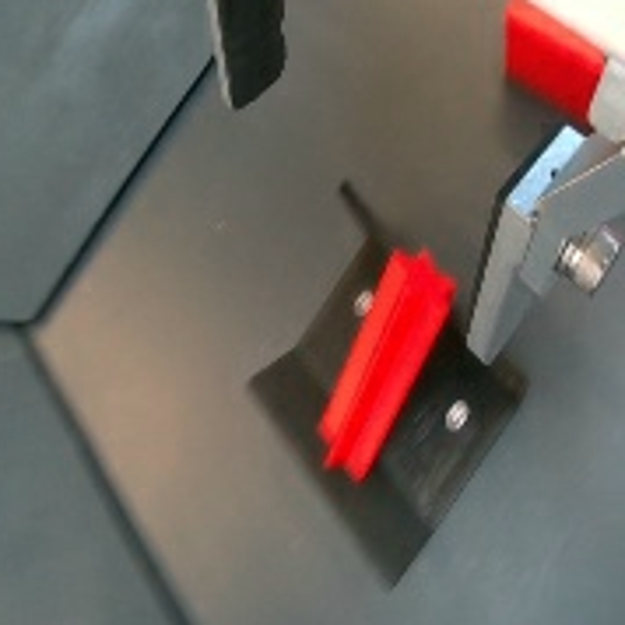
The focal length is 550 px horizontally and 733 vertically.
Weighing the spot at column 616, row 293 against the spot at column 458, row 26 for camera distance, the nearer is the spot at column 616, row 293.
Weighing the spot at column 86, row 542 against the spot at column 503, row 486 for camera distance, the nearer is the spot at column 503, row 486.
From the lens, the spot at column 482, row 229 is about 33.2cm away.
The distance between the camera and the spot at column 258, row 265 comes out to 37.9cm.
